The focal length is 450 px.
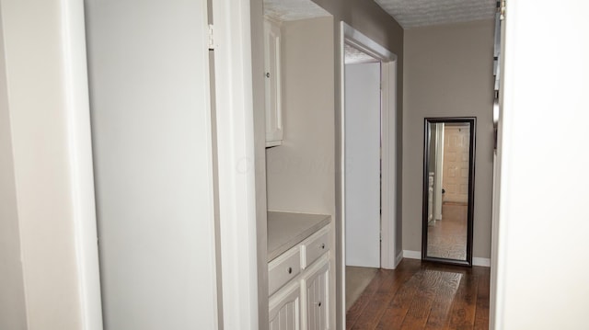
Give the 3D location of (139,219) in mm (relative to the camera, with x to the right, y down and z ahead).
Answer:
(-576, 202, 1671)

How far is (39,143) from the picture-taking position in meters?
1.13

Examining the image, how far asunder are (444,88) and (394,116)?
61 centimetres

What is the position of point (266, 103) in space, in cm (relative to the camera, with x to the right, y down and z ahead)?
(-16, -35, 253)

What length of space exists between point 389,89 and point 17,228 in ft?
11.7

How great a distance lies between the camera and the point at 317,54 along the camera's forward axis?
2.69 metres

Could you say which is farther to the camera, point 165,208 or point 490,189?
point 490,189

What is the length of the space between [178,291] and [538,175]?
4.07 ft

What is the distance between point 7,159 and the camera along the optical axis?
112cm

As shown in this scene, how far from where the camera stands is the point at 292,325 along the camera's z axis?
2297mm

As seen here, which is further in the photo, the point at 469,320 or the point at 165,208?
the point at 469,320

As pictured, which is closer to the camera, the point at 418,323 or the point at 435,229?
the point at 418,323

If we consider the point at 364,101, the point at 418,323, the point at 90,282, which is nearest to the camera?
the point at 90,282

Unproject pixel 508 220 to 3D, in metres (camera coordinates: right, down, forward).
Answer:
(0.50, 0.13, 1.04)

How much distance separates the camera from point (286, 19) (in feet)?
8.86

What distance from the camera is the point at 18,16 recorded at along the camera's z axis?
109 cm

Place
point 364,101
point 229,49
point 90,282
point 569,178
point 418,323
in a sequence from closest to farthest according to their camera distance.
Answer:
point 569,178
point 90,282
point 229,49
point 418,323
point 364,101

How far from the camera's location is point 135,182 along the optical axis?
166 centimetres

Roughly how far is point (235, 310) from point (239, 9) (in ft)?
3.52

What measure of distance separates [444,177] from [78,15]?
3816 mm

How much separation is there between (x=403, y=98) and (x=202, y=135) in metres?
3.32

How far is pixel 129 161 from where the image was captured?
1657 millimetres

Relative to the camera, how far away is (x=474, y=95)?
13.9 ft
